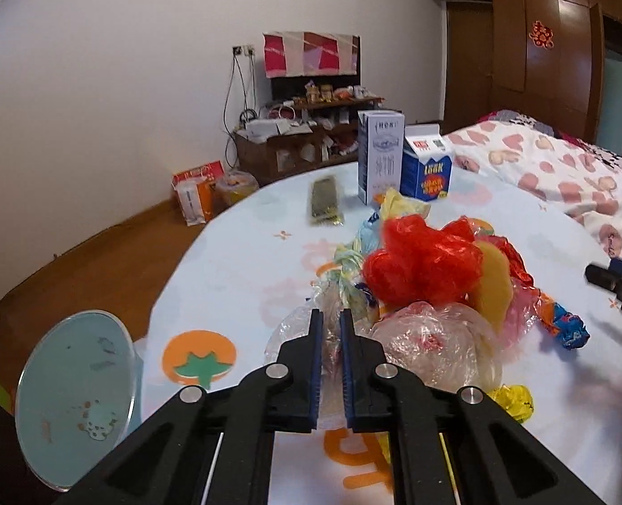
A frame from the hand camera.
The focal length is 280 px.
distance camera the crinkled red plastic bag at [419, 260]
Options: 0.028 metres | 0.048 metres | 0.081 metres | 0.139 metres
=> 0.139 metres
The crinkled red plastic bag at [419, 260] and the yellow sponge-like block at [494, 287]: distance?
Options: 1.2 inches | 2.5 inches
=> 2.5 inches
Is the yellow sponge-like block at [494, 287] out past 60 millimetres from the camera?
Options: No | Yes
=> Yes
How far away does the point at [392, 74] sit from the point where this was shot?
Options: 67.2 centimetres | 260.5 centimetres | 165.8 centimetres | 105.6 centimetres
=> 260.5 centimetres
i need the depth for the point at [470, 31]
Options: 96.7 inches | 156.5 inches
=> 96.7 inches
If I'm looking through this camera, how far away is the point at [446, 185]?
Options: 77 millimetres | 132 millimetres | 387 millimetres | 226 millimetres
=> 387 millimetres
